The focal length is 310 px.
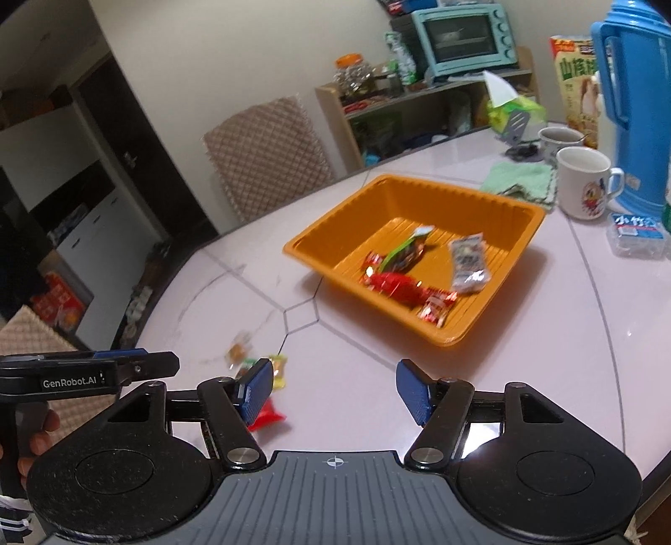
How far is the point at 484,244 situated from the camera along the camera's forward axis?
377mm

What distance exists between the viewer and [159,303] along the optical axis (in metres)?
0.61

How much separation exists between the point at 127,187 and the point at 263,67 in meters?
2.30

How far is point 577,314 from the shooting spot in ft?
0.86

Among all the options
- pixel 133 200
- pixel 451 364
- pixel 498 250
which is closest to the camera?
pixel 451 364

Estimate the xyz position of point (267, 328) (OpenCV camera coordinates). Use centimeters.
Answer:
(-9.3, 5.2, 42.6)

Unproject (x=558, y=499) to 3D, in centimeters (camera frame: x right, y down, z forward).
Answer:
(4.0, 3.8, 3.6)

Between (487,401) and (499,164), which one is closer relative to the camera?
(487,401)

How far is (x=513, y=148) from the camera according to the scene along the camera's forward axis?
537 mm

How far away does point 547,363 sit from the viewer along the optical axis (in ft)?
0.81

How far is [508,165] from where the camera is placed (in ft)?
1.53

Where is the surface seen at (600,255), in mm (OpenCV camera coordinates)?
(338, -44, 293)

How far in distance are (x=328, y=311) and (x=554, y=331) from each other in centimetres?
27.4

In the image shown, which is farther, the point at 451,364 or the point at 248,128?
the point at 248,128

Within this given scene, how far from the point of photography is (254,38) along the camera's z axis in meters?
1.01

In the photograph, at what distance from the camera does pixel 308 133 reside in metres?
1.12

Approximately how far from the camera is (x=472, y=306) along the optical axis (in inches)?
9.74

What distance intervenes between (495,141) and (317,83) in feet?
3.11

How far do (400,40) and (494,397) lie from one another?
55.52 inches

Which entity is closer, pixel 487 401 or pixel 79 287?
pixel 487 401

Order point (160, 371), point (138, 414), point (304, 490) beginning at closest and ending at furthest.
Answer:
point (304, 490) → point (138, 414) → point (160, 371)

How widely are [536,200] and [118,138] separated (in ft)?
11.10

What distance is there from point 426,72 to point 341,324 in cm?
116.7
